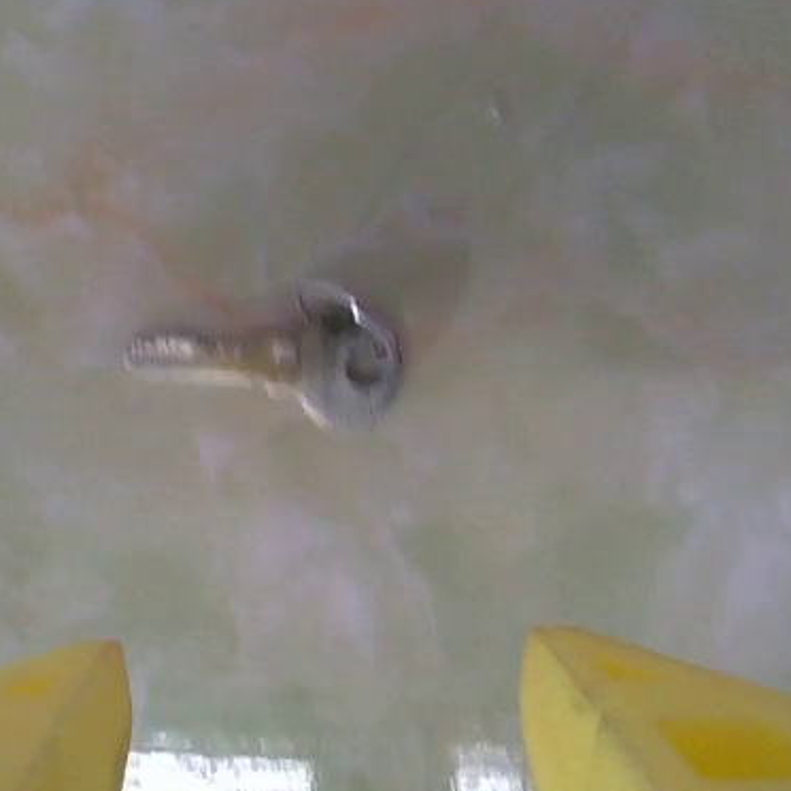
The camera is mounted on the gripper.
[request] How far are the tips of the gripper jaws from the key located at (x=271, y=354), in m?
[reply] 0.053
